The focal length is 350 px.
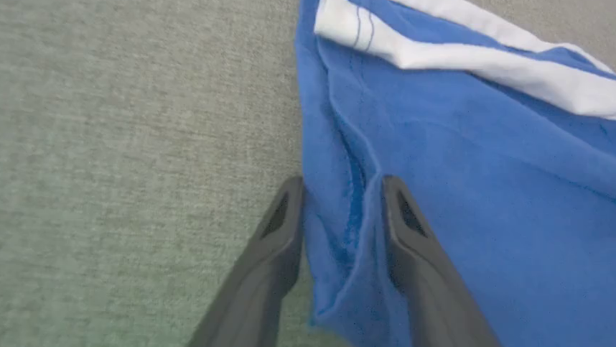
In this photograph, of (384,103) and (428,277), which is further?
(384,103)

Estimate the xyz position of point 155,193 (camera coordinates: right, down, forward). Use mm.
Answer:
(-42, 5, 105)

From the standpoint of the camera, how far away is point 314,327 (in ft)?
0.344

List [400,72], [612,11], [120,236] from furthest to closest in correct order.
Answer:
[612,11]
[400,72]
[120,236]

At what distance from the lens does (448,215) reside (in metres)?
0.111

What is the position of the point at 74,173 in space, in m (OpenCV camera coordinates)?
(-0.062, 0.000, 0.102)

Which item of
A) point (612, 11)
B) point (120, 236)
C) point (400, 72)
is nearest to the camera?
point (120, 236)

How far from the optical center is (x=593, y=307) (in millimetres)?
115

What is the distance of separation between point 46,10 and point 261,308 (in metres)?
0.115

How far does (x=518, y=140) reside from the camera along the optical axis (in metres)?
0.120

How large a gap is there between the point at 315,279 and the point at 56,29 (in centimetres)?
10.9

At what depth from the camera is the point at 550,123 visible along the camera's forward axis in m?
0.118

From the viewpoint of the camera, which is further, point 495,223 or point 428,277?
point 495,223

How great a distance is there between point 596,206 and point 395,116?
90 mm

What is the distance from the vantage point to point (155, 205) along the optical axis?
0.340ft

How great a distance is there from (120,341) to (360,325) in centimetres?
5.9

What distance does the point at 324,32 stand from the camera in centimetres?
11.2

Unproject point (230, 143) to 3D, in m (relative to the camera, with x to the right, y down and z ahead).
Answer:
(-0.024, -0.009, 0.113)

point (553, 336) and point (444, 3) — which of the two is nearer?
point (553, 336)

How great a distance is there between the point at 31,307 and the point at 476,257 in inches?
4.71

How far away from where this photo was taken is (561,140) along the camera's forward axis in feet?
0.388

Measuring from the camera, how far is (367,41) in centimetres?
11.4

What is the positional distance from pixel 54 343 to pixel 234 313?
5.3 cm
